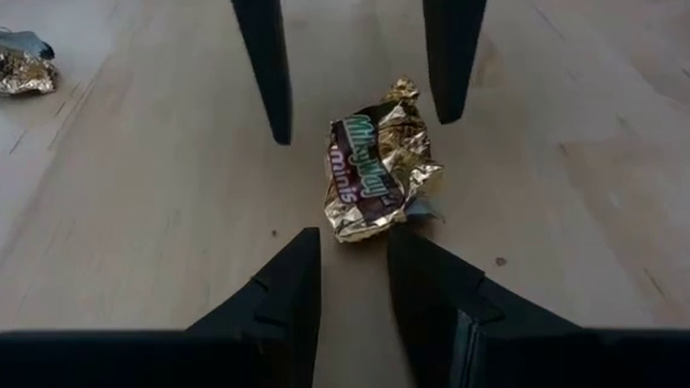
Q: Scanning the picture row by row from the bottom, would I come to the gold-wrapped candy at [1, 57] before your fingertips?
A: no
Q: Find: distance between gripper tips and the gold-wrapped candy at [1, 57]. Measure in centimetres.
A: ~18.7cm
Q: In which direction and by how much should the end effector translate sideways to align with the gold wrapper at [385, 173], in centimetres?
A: right 1.0cm
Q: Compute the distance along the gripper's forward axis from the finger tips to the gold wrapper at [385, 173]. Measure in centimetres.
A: ~0.8cm
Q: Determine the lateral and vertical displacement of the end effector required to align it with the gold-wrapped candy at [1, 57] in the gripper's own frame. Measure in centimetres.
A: left 15.6cm, then up 4.5cm
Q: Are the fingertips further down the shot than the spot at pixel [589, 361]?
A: no
